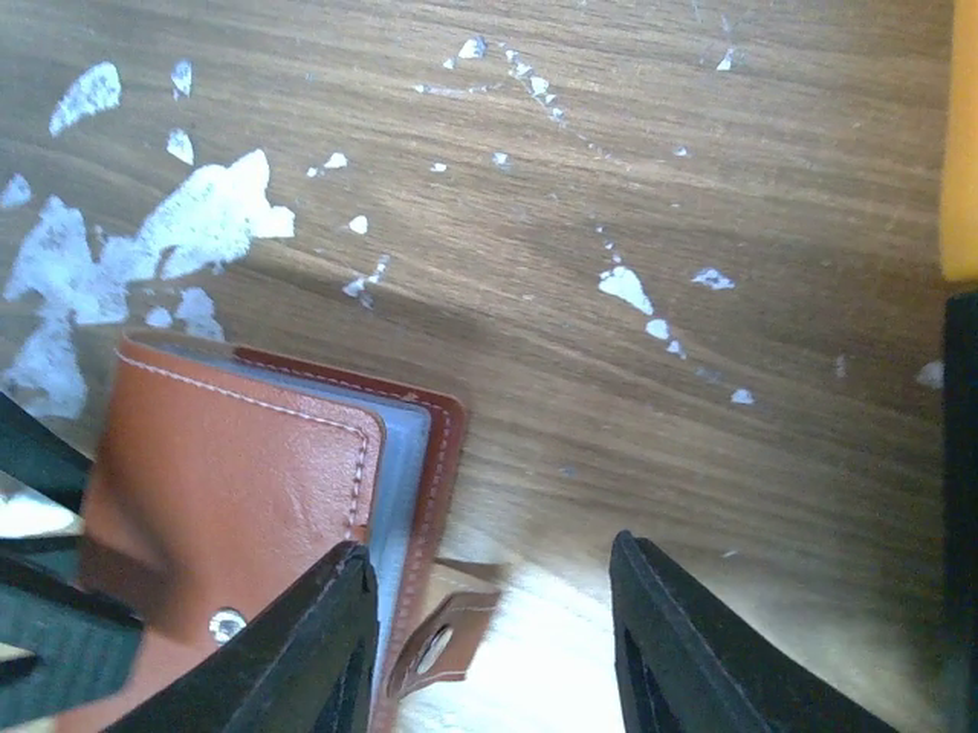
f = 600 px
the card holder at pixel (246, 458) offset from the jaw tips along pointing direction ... 2.3 centimetres
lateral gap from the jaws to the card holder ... left by 4.7 centimetres
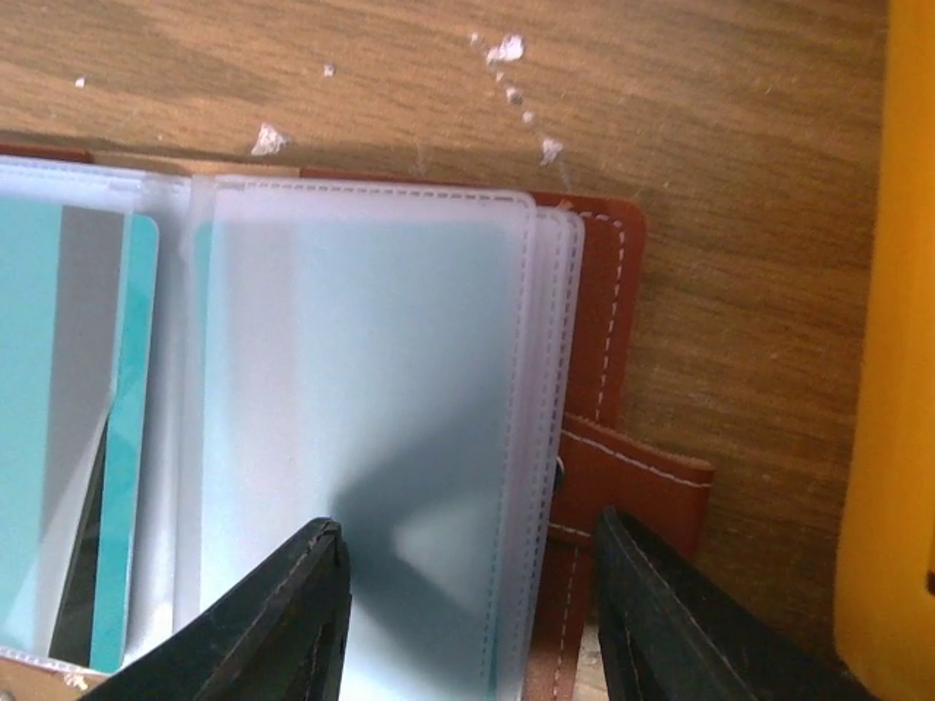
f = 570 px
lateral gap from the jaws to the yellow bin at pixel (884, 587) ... right by 4.6 centimetres
